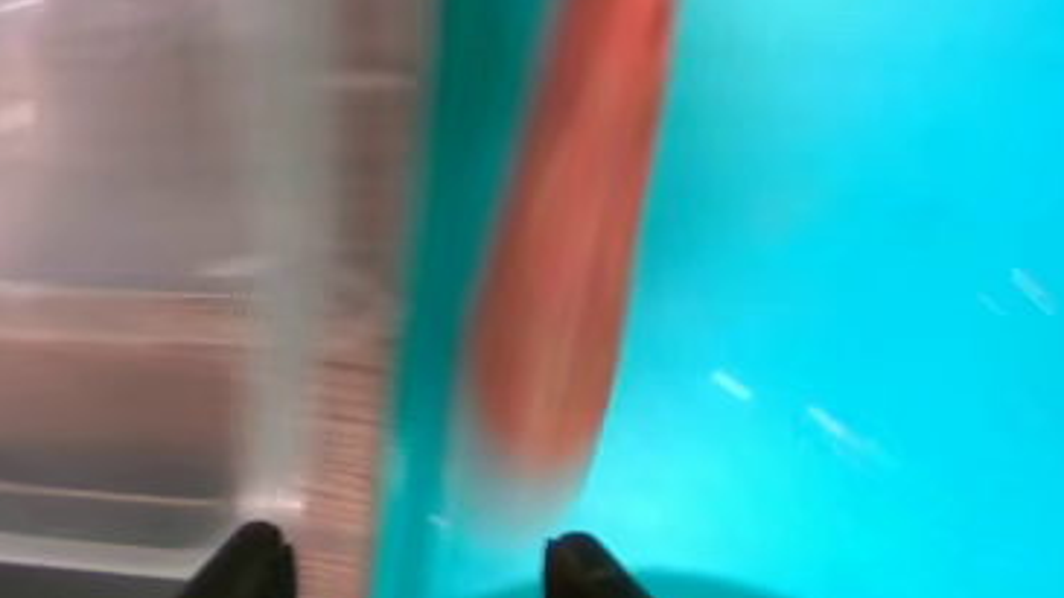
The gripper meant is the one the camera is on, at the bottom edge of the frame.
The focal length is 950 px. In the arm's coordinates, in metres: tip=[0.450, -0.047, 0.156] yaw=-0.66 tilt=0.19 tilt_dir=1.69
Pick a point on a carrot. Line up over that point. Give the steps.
Carrot: pixel (555, 287)
Spot straight below the gripper: (496, 174)
Gap right in the picture ≈ 0.016 m
Gap up in the picture ≈ -0.028 m
Picture right, in the arm's axes = (cos(yaw), sin(yaw)) = (cos(-0.66), sin(-0.66)) = (0.790, -0.613)
Picture up, in the arm's axes = (-sin(yaw), cos(yaw)) = (0.613, 0.790)
Move = gap right × picture right + gap up × picture up = 0.016 × (0.790, -0.613) + (-0.028) × (0.613, 0.790) = (-0.005, -0.032) m
Goal = tip + move = (0.450, -0.047) + (-0.005, -0.032) = (0.445, -0.079) m
Length of the move = √((-0.005)² + (-0.032)²) = 0.032 m
Lined up already (within 0.02 m)? 0.032 ≥ 0.02, so no
